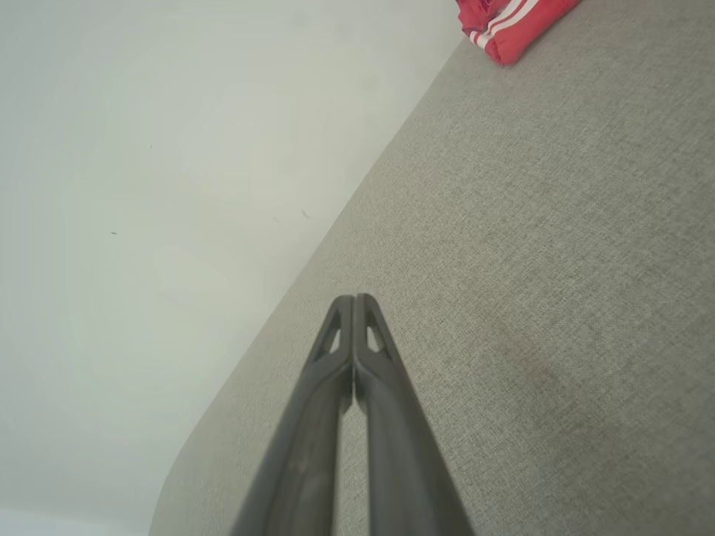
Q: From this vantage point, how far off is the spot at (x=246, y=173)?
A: Relative to the camera, the spot at (x=246, y=173) sits at a depth of 23.1 in.
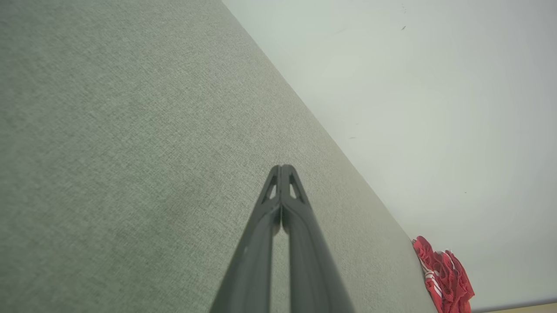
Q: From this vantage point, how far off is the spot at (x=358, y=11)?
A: Relative to the camera, the spot at (x=358, y=11) sits at a depth of 18.8 in.
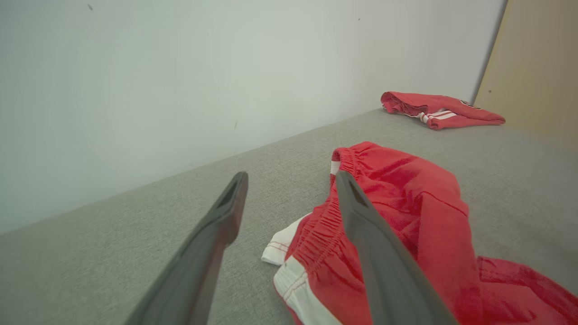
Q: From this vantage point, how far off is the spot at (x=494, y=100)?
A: Relative to the camera, the spot at (x=494, y=100) sits at a depth of 35.7 in.
